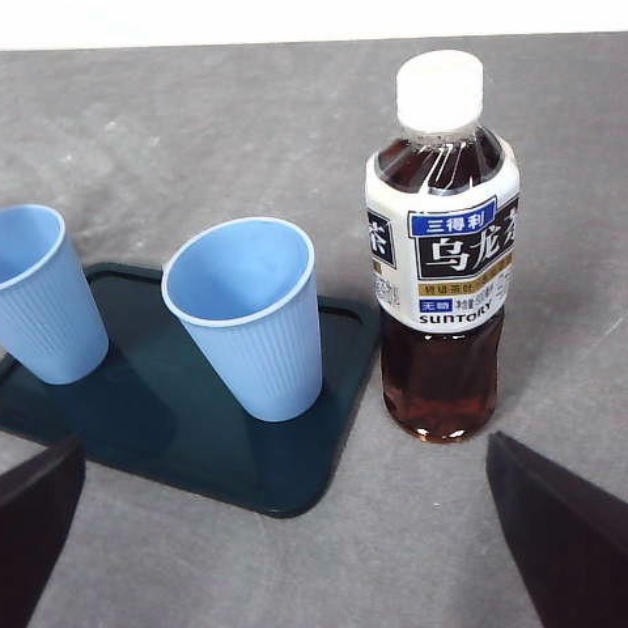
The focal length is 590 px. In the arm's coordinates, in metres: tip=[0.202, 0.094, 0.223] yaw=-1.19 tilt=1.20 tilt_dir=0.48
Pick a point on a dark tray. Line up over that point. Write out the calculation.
Dark tray: at (153, 415)
Going straight down, the gripper lands: below the image
Gap right in the image ≈ -0.133 m
Gap up in the image ≈ 0.164 m
Image right, in the arm's axes = (cos(yaw), sin(yaw)) = (cos(-1.19), sin(-1.19)) = (0.372, -0.928)
Image up, in the arm's axes = (-sin(yaw), cos(yaw)) = (0.928, 0.372)
Move = gap right × image right + gap up × image up = -0.133 × (0.372, -0.928) + 0.164 × (0.928, 0.372) = (0.103, 0.184) m
New position = tip + move = (0.202, 0.094) + (0.103, 0.184) = (0.305, 0.278) m
Length of the move = √(0.103² + 0.184²) = 0.211 m
Already lined up (within 0.02 m)? 0.211 ≥ 0.02, so no
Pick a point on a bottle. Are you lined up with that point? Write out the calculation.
Bottle: at (441, 189)
Going straight down, the gripper lands: below the image
Gap right in the image ≈ 0.052 m
Gap up in the image ≈ 0.120 m
Image right, in the arm's axes = (cos(yaw), sin(yaw)) = (cos(-1.19), sin(-1.19)) = (0.372, -0.928)
Image up, in the arm's axes = (-sin(yaw), cos(yaw)) = (0.928, 0.372)
Move = gap right × image right + gap up × image up = 0.052 × (0.372, -0.928) + 0.120 × (0.928, 0.372) = (0.131, -0.004) m
New position = tip + move = (0.202, 0.094) + (0.131, -0.004) = (0.333, 0.090) m
Length of the move = √(0.131² + (-0.004)²) = 0.131 m
Lined up (within 0.02 m)? 0.131 ≥ 0.02, so no
